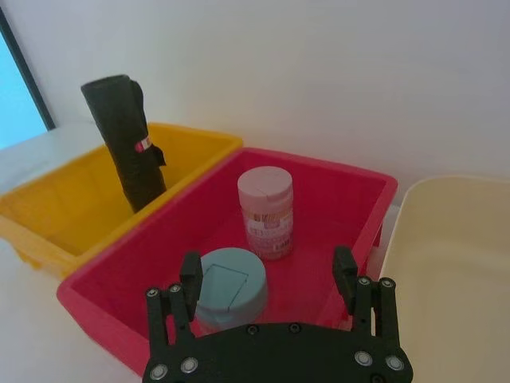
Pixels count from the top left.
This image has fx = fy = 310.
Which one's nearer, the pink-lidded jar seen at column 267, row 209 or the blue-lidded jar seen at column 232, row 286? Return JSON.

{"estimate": "blue-lidded jar"}

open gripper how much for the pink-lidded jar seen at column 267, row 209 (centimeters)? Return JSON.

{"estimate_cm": 4.5}

